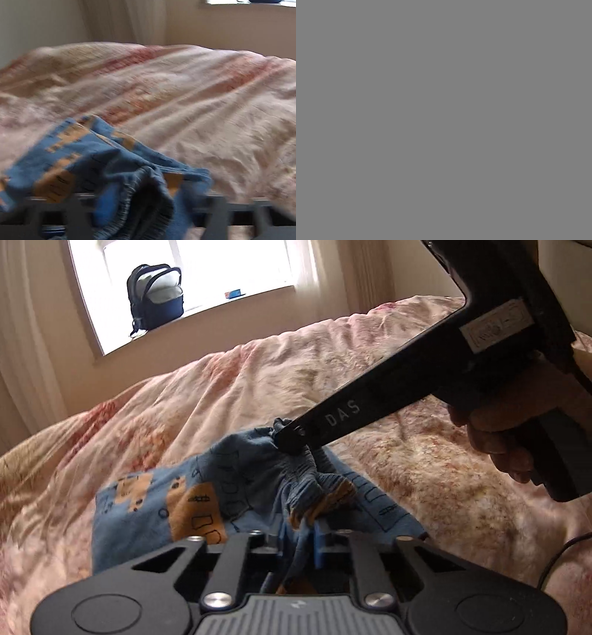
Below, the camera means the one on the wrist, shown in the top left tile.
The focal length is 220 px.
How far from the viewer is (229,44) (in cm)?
149.2

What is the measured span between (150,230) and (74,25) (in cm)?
243.0

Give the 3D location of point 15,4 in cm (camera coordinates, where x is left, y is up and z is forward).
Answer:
(126.0, 112.3, 160.6)

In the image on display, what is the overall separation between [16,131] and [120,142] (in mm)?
266

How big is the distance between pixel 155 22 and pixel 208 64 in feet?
4.817

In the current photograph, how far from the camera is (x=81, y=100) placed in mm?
402

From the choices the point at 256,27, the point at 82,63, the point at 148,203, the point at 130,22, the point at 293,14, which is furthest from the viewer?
the point at 130,22

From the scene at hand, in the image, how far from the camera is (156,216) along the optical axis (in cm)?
13.6

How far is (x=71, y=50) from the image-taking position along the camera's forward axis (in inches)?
23.53

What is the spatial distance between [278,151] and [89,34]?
2427 millimetres

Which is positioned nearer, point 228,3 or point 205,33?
point 228,3

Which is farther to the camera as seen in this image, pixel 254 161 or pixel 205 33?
pixel 205 33

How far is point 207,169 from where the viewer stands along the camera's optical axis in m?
0.204

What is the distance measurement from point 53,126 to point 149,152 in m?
0.220

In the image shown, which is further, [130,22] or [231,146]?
[130,22]

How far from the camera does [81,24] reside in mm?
2199

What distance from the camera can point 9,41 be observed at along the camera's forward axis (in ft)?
5.533

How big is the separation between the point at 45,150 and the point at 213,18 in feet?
5.205

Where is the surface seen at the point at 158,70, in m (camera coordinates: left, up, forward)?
(-0.021, 0.095, 0.409)

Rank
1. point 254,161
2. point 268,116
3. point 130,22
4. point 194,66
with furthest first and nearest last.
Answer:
1. point 130,22
2. point 194,66
3. point 268,116
4. point 254,161

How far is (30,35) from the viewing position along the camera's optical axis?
182.6 centimetres

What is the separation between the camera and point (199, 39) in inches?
63.95

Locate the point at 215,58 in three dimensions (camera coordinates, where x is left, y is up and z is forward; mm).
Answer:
(-125, 117, 386)
